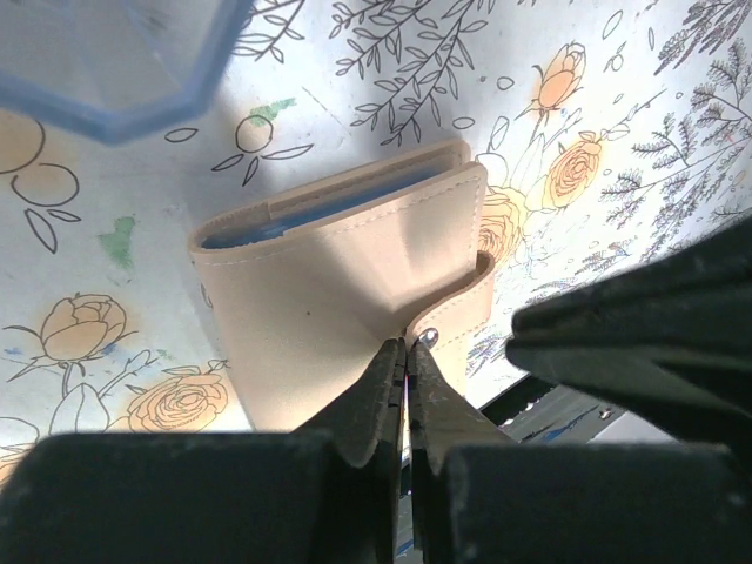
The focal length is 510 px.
How far should you strafe to line up with the silver snap button @ (431, 335)?
Close to 0.8 cm to the right.
distance gripper fingertips→the tan wallet @ (330, 282)?
Approximately 3.7 cm.
What is the distance between the camera and the silver snap button @ (431, 335)?
Its depth is about 15.2 cm.
